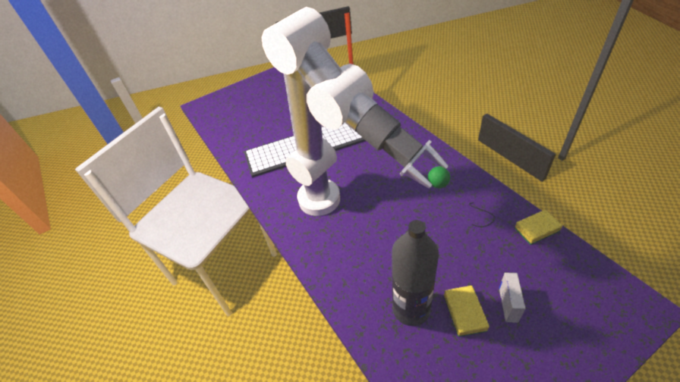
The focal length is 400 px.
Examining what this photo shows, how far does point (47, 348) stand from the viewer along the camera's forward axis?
1914 mm

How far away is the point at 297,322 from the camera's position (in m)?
1.877

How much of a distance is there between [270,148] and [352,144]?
27.7 cm

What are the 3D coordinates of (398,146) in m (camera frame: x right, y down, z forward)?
(0.112, -0.085, 0.758)

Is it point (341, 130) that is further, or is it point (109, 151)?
point (109, 151)

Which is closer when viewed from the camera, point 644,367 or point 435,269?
point 435,269

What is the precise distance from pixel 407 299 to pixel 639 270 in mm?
1678

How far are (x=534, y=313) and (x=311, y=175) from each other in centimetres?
61.0

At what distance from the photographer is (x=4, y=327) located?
201.7 centimetres

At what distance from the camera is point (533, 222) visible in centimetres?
102.4

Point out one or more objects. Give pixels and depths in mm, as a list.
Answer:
- bottle [413, 274]: 736 mm
- ball [439, 177]: 752 mm
- sponge [538, 227]: 1013 mm
- box [511, 297]: 848 mm

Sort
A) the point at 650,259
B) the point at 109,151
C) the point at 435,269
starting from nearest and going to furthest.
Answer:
the point at 435,269 < the point at 109,151 < the point at 650,259

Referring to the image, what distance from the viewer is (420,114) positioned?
2.855 metres

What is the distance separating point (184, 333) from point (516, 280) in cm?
159.9

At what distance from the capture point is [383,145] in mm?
795

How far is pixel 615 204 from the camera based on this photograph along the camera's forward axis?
7.075 feet

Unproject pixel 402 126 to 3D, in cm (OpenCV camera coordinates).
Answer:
(21.7, -22.2, 137.8)

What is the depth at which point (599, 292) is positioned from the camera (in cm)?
90.6
